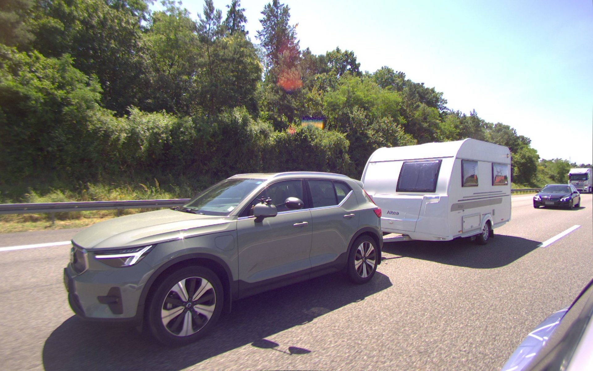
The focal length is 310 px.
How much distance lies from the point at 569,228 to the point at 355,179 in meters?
9.36

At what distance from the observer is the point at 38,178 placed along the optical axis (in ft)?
45.1

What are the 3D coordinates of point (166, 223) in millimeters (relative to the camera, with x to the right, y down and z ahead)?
(-1422, 447, 3471)

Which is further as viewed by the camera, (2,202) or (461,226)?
(2,202)

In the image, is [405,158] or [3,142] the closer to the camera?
[405,158]

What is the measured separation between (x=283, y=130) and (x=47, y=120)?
1355 cm

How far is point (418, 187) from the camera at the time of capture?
797 centimetres

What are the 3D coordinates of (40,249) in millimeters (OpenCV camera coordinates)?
(-5522, 1430, 6729)

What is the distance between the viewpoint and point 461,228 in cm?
642

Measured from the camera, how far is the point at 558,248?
6920mm

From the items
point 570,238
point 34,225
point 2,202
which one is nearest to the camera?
point 570,238

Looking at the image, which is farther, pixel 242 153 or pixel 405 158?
pixel 242 153

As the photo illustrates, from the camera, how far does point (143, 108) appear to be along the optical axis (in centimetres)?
1955

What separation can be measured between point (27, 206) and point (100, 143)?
6087mm

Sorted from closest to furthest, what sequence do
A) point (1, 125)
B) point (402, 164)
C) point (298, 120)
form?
point (402, 164), point (1, 125), point (298, 120)

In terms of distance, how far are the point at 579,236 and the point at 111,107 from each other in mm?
23104

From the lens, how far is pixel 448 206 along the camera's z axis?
6.28 meters

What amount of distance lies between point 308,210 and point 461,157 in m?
4.35

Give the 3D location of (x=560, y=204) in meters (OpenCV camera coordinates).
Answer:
(15.93, 1.27, 18.22)

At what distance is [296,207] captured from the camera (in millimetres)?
3658

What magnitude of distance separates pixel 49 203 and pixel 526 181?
7532 centimetres

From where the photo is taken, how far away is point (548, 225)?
10.6 metres

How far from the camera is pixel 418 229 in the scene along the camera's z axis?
6.63 meters
